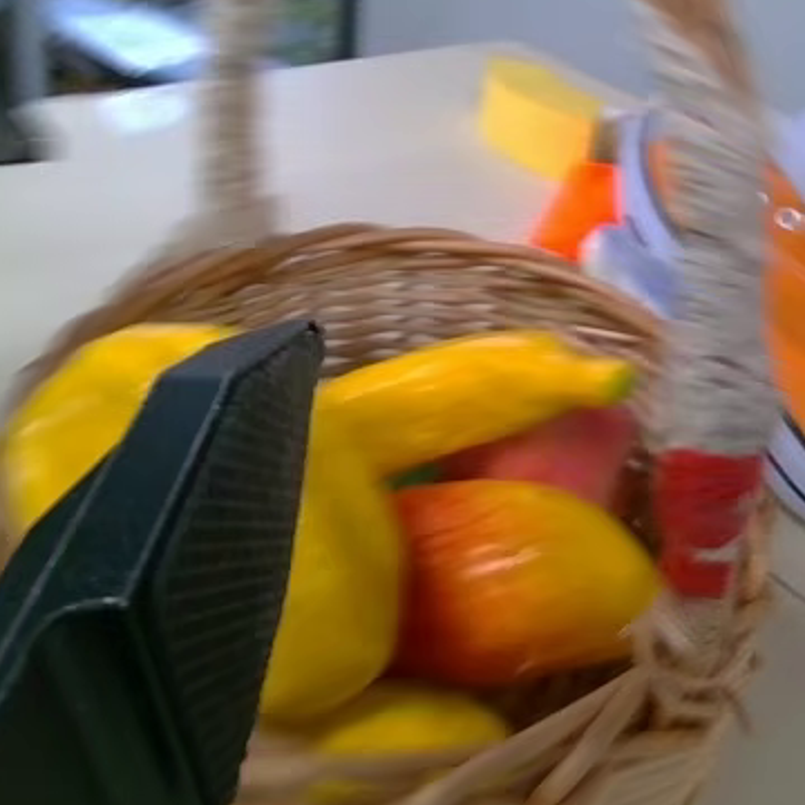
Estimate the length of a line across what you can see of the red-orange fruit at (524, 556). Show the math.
Real span ~ 4.7 cm
Endpoints: (523, 683), (526, 484)
Span in pixels = sqrt((526 - 523)**2 + (683 - 484)**2) = 199 px
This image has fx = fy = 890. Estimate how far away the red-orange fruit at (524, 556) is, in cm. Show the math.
Distance from the camera = focal length * real span / span in pixels = 890 * 4.7 / 199 = 21.0 cm
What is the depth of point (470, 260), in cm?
29.3
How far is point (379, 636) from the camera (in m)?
0.190
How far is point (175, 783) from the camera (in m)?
0.066
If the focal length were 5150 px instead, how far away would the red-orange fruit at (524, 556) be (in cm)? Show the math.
Distance from the camera = focal length * real span / span in pixels = 5150 * 4.7 / 199 = 121.6 cm
